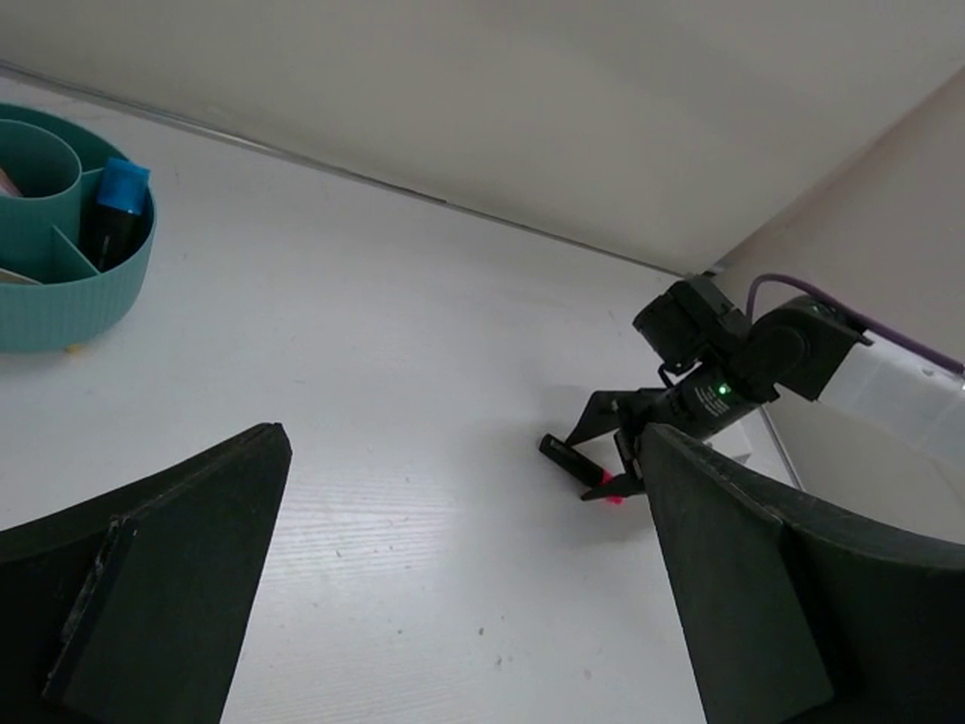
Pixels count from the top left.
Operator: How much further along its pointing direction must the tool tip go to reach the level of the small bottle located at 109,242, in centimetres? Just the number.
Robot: 23.5
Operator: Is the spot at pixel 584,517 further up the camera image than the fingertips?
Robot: no
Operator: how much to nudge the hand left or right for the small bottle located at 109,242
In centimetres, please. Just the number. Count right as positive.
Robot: -24.8
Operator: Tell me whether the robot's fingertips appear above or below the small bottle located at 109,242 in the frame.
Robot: below
